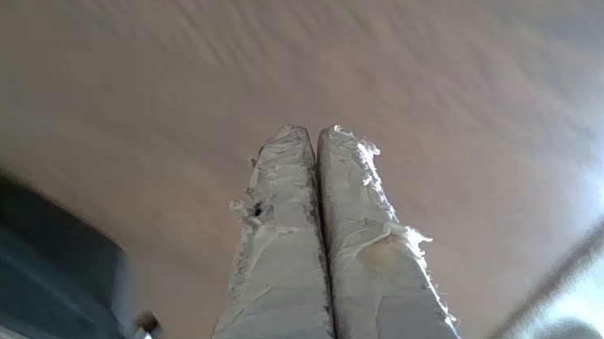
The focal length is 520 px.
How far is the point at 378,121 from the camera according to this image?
0.578 metres

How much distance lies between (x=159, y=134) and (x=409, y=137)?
0.276 metres

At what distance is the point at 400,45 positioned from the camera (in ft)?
1.718

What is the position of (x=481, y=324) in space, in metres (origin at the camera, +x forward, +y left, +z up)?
(0.848, -0.286, -0.249)

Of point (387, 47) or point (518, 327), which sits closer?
point (387, 47)

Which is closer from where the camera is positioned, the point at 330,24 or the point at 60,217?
the point at 330,24

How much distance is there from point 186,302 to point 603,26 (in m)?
0.605

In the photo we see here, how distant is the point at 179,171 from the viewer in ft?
1.926

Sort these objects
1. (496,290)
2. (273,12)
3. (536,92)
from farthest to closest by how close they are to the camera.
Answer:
(496,290)
(536,92)
(273,12)

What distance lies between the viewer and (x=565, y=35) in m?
0.538

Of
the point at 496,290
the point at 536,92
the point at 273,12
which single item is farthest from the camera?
the point at 496,290

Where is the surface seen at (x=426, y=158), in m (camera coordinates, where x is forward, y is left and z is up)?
(0.618, -0.144, 0.012)

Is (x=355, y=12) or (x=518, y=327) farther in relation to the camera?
(x=518, y=327)

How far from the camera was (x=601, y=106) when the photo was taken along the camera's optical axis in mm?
601

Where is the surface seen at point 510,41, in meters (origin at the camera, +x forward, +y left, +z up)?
(0.535, -0.206, 0.127)

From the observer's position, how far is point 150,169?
1.904 feet

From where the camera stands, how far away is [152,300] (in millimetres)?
725

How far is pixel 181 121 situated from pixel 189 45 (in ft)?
0.284

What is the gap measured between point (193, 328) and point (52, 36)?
0.478 meters

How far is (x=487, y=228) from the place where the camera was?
0.707 metres

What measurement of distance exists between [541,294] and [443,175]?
32.2 centimetres

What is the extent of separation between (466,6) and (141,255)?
47.9 cm

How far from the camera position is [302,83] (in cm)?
53.6
